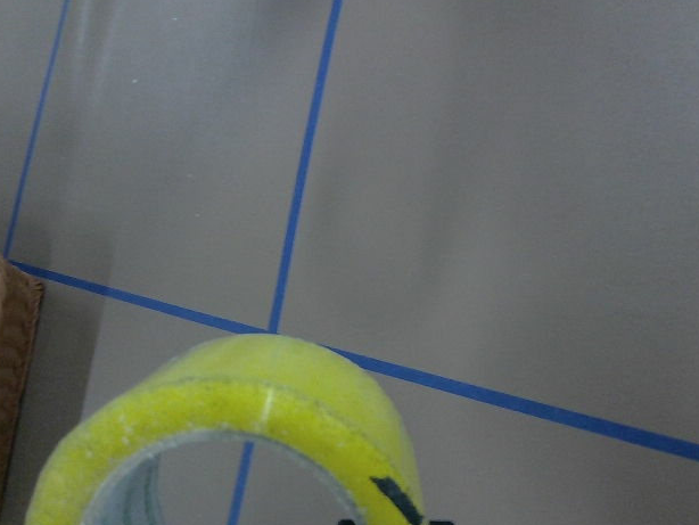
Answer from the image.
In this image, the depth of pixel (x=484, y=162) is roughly 40 centimeters.
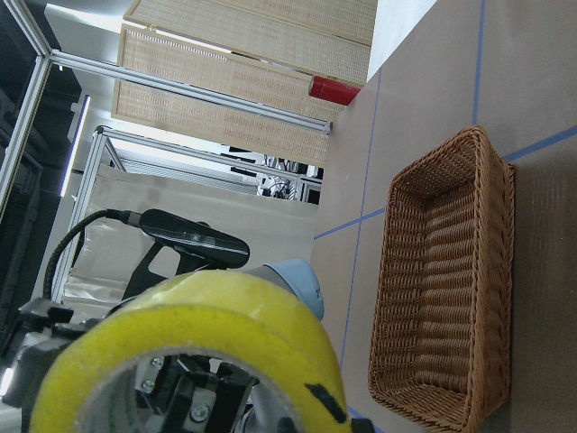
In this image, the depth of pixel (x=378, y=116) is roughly 100 centimeters.
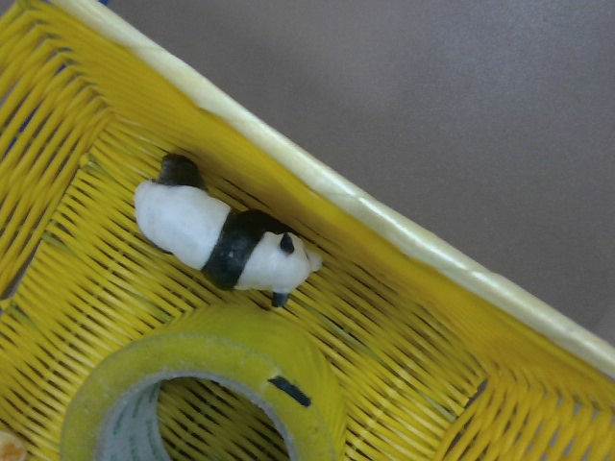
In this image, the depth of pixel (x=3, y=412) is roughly 22 centimeters.
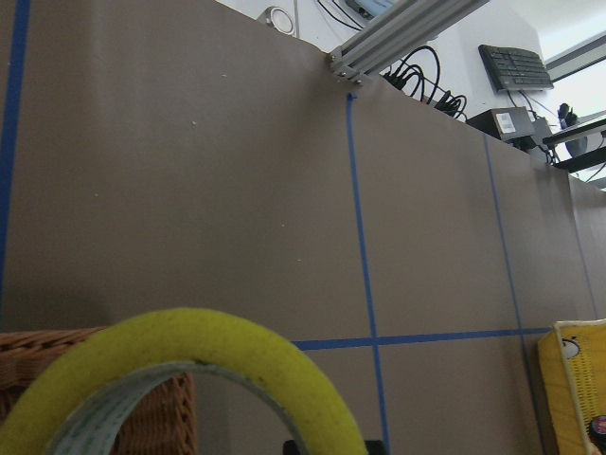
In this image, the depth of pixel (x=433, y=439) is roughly 58 centimeters.
